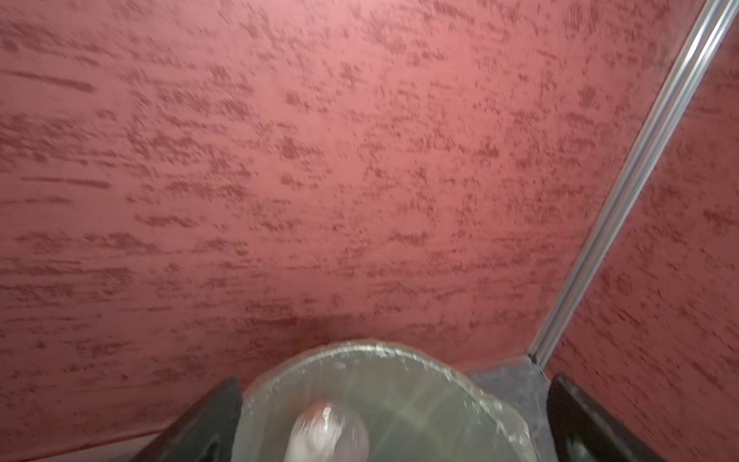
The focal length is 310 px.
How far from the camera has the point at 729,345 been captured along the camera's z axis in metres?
0.46

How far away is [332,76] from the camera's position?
33.4cm

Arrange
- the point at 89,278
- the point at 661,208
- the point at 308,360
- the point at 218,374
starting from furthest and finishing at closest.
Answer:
the point at 661,208, the point at 218,374, the point at 89,278, the point at 308,360

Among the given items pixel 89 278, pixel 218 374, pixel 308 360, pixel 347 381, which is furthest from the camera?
pixel 218 374

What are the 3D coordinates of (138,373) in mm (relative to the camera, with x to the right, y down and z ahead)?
(-311, 179, 456)

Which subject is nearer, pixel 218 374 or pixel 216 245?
pixel 216 245

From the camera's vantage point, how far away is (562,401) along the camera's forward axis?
84 millimetres

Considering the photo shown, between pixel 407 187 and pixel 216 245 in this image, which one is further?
pixel 407 187

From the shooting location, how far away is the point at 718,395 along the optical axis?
0.47 m

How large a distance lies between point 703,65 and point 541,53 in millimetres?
335

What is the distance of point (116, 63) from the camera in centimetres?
28.3

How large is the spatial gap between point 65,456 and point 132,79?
494 millimetres

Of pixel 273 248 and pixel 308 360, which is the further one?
pixel 273 248

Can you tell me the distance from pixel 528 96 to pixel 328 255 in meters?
0.36

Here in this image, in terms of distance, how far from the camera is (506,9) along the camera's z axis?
13.74 inches

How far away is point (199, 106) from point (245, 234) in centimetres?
14.4

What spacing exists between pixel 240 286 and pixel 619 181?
70.3 cm

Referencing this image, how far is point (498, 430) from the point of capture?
0.926 feet

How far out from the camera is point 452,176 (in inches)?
17.52

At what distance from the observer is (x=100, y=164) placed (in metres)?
0.32

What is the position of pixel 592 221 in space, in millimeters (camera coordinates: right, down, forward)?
(473, -19, 619)

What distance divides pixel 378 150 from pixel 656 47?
1.607ft

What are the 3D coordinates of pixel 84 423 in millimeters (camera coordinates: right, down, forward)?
(-389, 245, 471)
